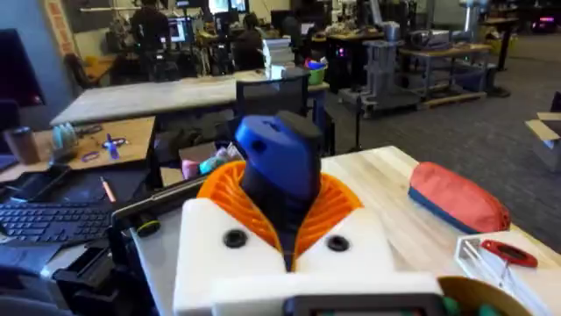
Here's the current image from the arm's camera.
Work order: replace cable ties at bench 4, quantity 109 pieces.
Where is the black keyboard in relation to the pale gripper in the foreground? The keyboard is on the desk to the left of the gripper.
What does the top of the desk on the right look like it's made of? It looks like light-coloured wood.
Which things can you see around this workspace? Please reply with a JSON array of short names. ["keyboard", "desks", "office chair", "monitors", "pouch", "cardboard box", "pen", "gripper", "people"]
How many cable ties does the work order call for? 109 pieces
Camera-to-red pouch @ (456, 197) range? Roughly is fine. ~0.7 m.
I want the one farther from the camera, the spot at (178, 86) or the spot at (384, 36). The spot at (384, 36).
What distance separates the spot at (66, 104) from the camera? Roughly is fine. ~2.7 m.
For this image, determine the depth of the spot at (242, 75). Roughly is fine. ~2.8 m.
